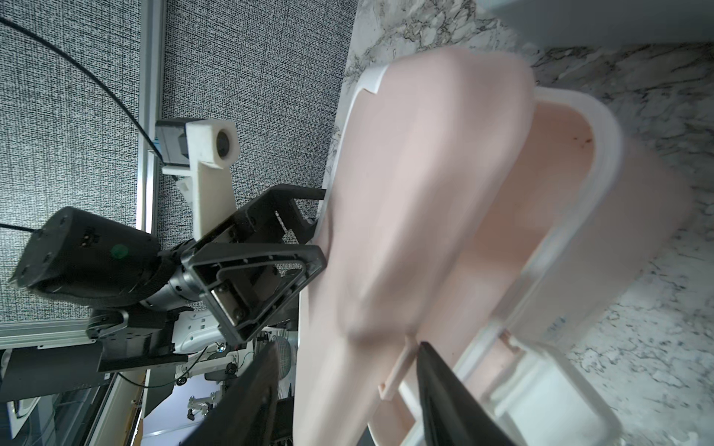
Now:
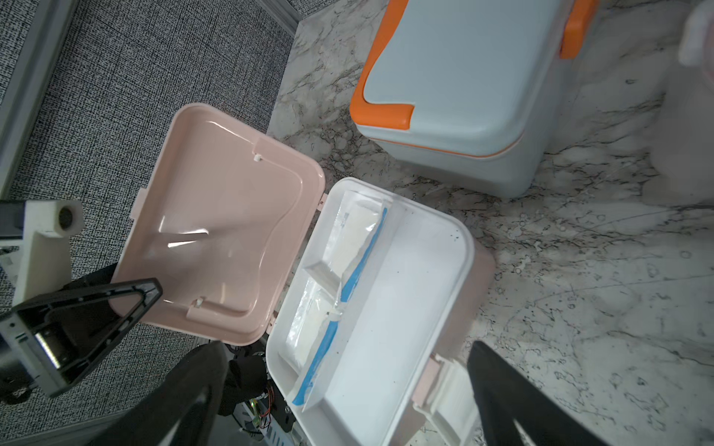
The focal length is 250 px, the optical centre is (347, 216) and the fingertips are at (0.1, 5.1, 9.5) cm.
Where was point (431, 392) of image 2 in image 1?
[500, 386]
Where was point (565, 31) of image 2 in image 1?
out of view
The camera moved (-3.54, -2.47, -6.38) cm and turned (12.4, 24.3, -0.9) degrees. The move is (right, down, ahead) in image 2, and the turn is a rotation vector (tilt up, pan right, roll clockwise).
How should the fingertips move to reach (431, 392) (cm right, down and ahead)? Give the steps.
Match in image 1: (500, 386)
Lens distortion: small, but non-square pixels can throw off triangulation
Estimated depth: about 17.9 cm
Right of the camera: about 6.1 cm
Down from the camera: about 11.8 cm
Offset = (right, down, depth) - fingertips = (6.1, 11.8, 17.9) - (0.1, 5.1, 9.5) = (6.0, 6.7, 8.4) cm
Between the fingers? no
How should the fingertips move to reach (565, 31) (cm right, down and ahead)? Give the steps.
Match in image 1: out of view, so can't triangulate
Estimated depth: about 16.6 cm
Right of the camera: about 14.5 cm
Down from the camera: about -11.5 cm
Offset = (right, down, depth) - fingertips = (14.5, -11.5, 16.6) - (0.1, 5.1, 9.5) = (14.4, -16.6, 7.1) cm
Between the fingers? no
